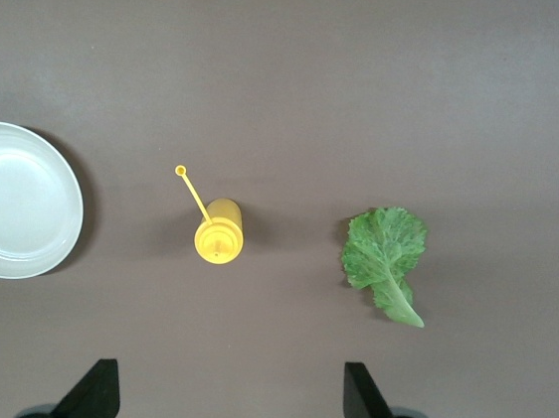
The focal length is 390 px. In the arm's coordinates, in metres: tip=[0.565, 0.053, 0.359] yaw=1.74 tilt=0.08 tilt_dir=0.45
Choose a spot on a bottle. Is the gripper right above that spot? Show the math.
Bottle: at (217, 231)
Where the gripper would land: (241, 249)
Gap right in the image ~ -0.022 m
Gap up in the image ~ 0.019 m
Image right, in the arm's axes = (cos(yaw), sin(yaw)) = (cos(1.74), sin(1.74)) = (-0.168, 0.986)
Image up, in the arm's axes = (-sin(yaw), cos(yaw)) = (-0.986, -0.168)
Move = gap right * image right + gap up * image up = -0.022 * (-0.168, 0.986) + 0.019 * (-0.986, -0.168) = (-0.015, -0.025) m
Goal = tip + move = (0.565, 0.053) + (-0.015, -0.025) = (0.550, 0.028) m
Length of the move = sqrt((-0.015)**2 + (-0.025)**2) = 0.029 m
Lined up (within 0.02 m)? 0.029 >= 0.02, so no
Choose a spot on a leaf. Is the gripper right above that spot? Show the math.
Leaf: at (385, 259)
Where the gripper would land: (241, 249)
Gap right in the image ~ 0.188 m
Gap up in the image ~ -0.048 m
Image right, in the arm's axes = (cos(yaw), sin(yaw)) = (cos(1.74), sin(1.74)) = (-0.168, 0.986)
Image up, in the arm's axes = (-sin(yaw), cos(yaw)) = (-0.986, -0.168)
Move = gap right * image right + gap up * image up = 0.188 * (-0.168, 0.986) + (-0.048) * (-0.986, -0.168) = (0.016, 0.193) m
Goal = tip + move = (0.565, 0.053) + (0.016, 0.193) = (0.581, 0.246) m
Length of the move = sqrt(0.016**2 + 0.193**2) = 0.194 m
Lined up (within 0.02 m)? 0.194 >= 0.02, so no
